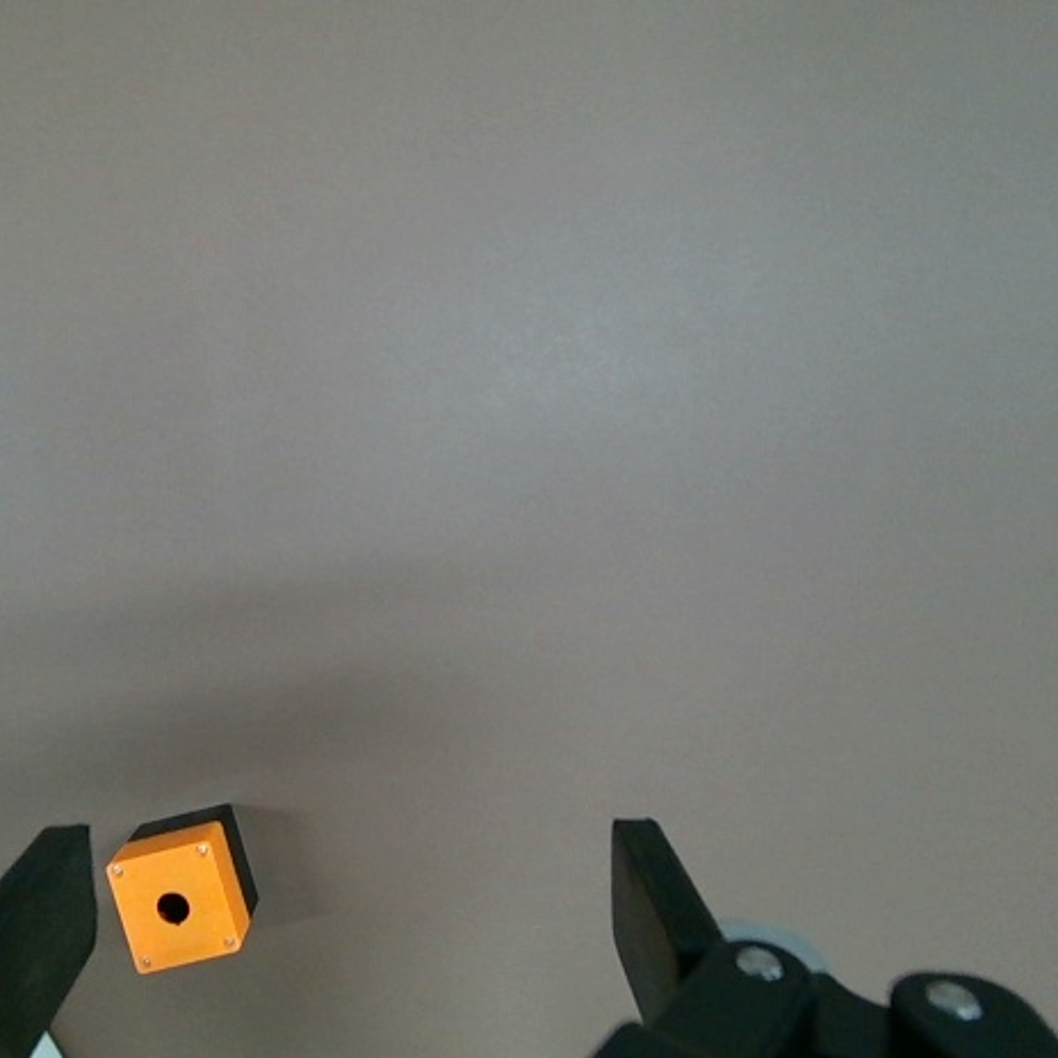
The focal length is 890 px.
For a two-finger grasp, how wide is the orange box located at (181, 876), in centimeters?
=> 8.6 cm.
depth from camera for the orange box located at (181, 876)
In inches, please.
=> 22.3 in.
